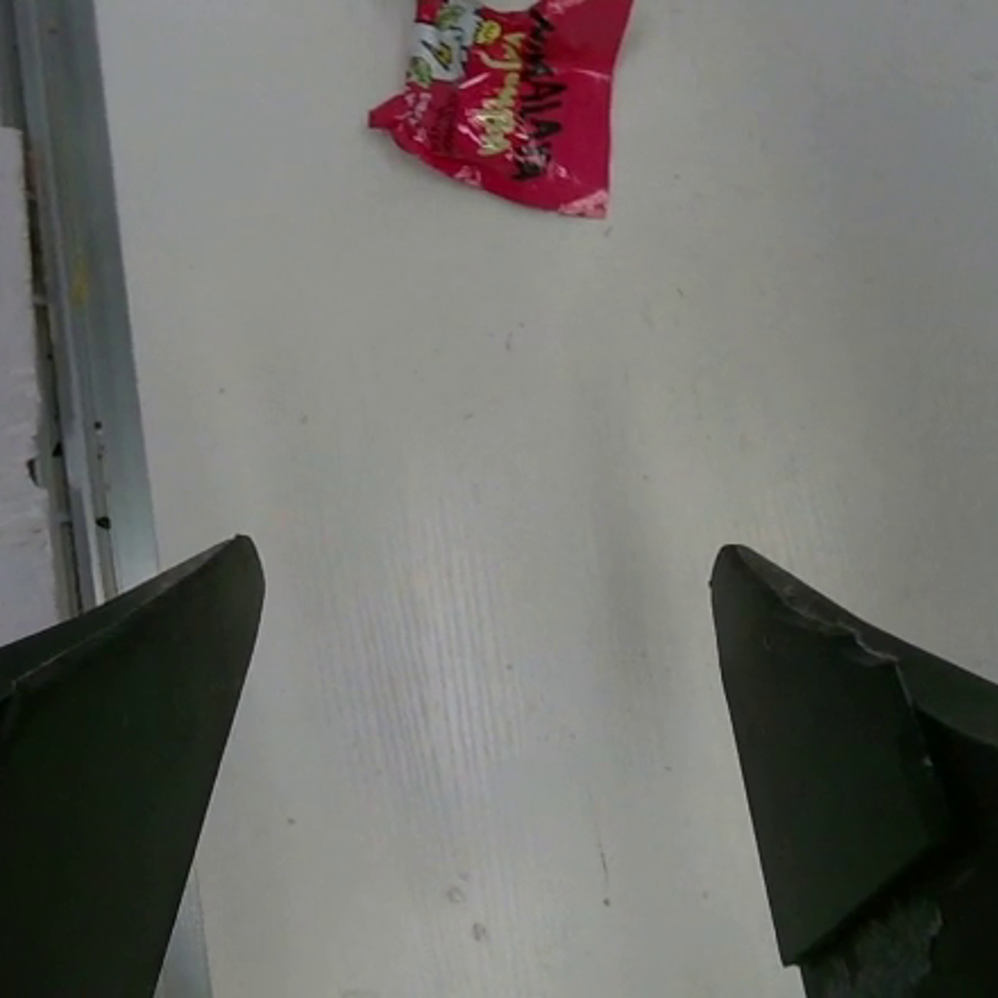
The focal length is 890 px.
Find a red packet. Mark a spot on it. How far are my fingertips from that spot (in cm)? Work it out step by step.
Where the fingertips would meet: pixel (484, 566), depth ≈ 14.9 cm
Red packet: pixel (504, 107), depth ≈ 33.4 cm
Ahead = object depth - fingertip depth = 33.4 - 14.9 = 18.5 cm
Right of the fingertips ≈ 0.0 cm
Down from the fingertips ≈ -15.2 cm
Straight-line distance = √(ahead² + right² + down²) = √(18.5² + 0.0² + (-15.2)²) = 23.9 cm
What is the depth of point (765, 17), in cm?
34.6
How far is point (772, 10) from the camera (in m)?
0.346
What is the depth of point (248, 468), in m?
0.354
